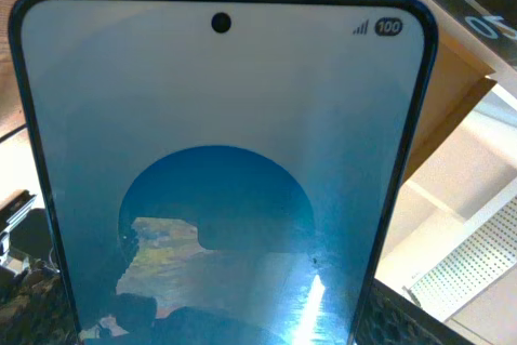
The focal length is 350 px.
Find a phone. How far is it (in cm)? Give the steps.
Location: (224, 101)
Edge pixels: (39, 173), (401, 180)
Size in the image = √((401 − 39)² + (180 − 173)²) = 362 px
Physical size ≈ 7.7 cm
Depth = focal length × physical size ÷ size in the image = 350 × 7.7 ÷ 362 = 7.4 cm
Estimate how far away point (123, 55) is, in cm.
6.5
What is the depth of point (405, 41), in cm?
6.3
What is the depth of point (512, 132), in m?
2.097
